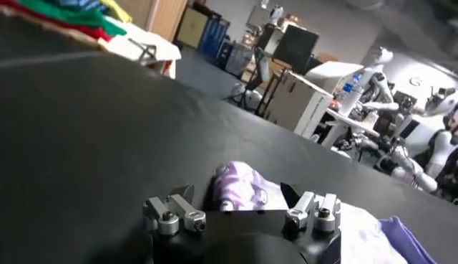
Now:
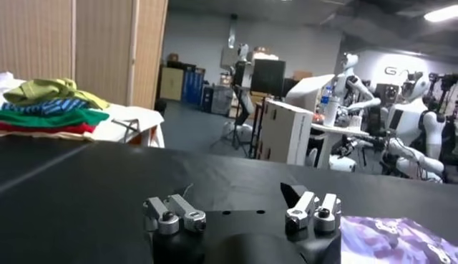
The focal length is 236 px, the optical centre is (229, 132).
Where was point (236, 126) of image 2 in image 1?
[246, 90]
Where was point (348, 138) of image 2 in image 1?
[354, 134]
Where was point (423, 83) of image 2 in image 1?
[451, 101]
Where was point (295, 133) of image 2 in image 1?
[309, 112]
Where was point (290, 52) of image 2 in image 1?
[322, 28]
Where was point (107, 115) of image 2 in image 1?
[125, 32]
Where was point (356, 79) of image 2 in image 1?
[382, 78]
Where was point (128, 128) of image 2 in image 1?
[144, 51]
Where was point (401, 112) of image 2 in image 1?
[417, 123]
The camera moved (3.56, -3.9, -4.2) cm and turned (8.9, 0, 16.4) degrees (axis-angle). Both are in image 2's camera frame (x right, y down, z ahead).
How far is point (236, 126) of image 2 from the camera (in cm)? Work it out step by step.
Same point in image 1: (246, 90)
Lens distortion: small
Without the rotation = (246, 90) rotated by (-8.9, 0, -16.4) degrees = (239, 124)
Shift in x = 239 − 236 = 3 px, too small to triangulate
Estimated depth ≈ 368.7 cm
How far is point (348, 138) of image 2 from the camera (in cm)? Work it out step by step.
Same point in image 1: (354, 134)
Lens distortion: small
Without the rotation = (354, 134) rotated by (-8.9, 0, -16.4) degrees = (355, 135)
Shift in x = 355 − 348 = 7 px, too small to triangulate
Estimated depth ≈ 225.7 cm
